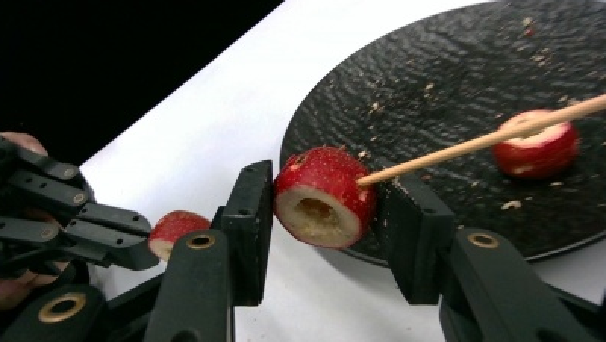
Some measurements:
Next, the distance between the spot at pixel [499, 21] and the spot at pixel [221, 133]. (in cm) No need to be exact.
26 cm
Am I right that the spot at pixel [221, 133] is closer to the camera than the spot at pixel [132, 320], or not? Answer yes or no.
no
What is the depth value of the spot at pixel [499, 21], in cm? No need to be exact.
22 cm
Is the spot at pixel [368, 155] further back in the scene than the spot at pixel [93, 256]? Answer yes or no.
yes
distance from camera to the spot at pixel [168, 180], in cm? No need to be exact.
33 cm
